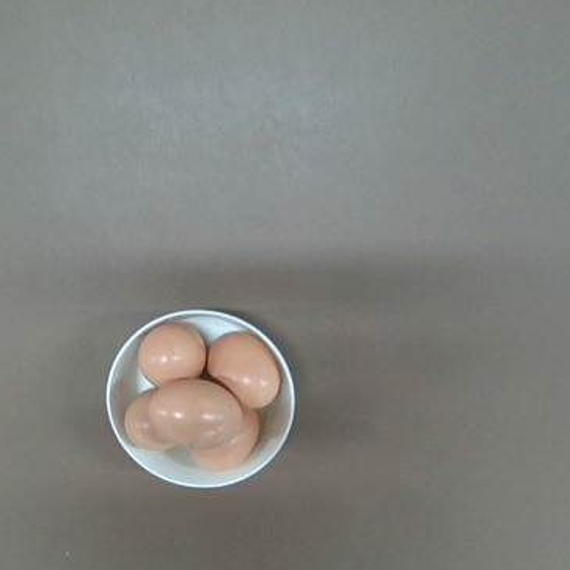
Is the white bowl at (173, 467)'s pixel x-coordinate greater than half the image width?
no
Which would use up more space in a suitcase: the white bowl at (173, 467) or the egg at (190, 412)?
the white bowl
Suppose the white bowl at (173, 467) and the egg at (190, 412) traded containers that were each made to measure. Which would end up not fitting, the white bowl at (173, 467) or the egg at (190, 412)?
the white bowl
